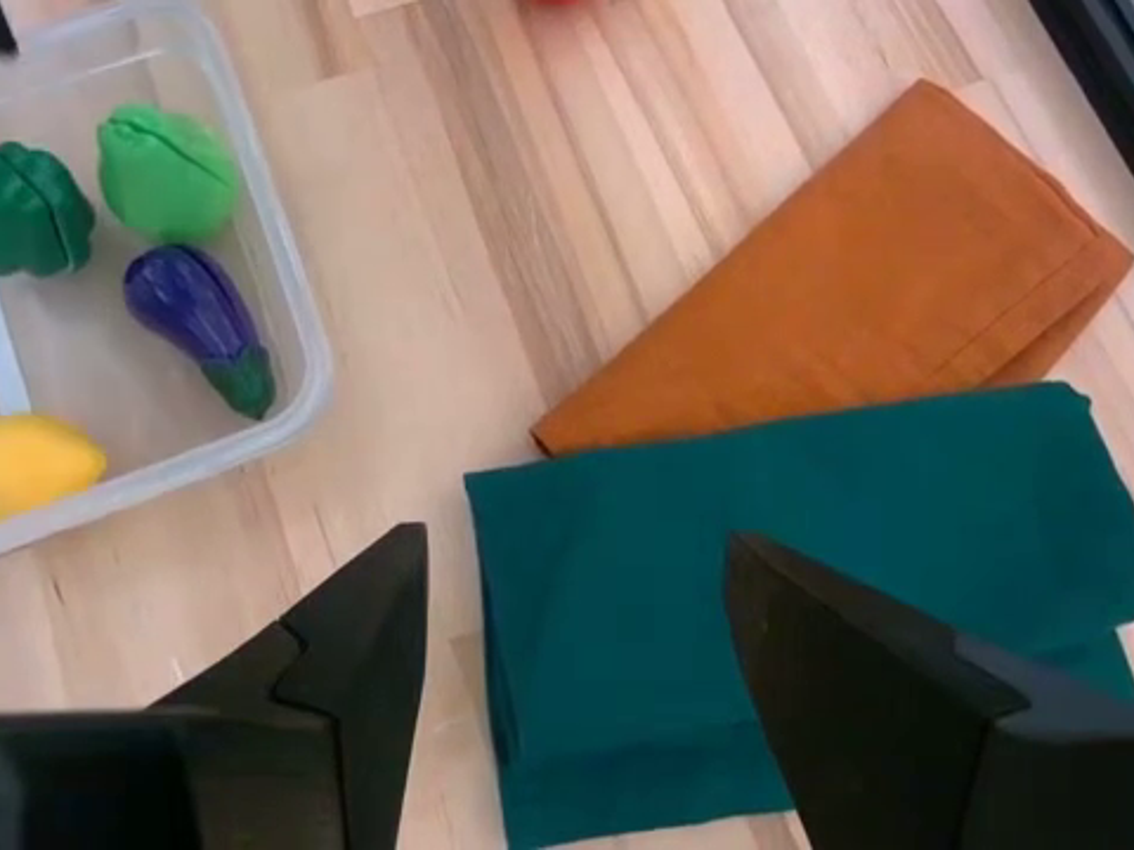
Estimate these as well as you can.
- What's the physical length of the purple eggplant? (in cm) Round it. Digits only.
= 6
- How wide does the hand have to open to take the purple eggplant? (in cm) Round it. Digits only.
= 3
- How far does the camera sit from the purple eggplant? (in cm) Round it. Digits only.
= 27
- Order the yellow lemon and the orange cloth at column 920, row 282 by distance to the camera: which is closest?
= yellow lemon
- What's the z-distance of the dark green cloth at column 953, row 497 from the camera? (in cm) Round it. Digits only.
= 28
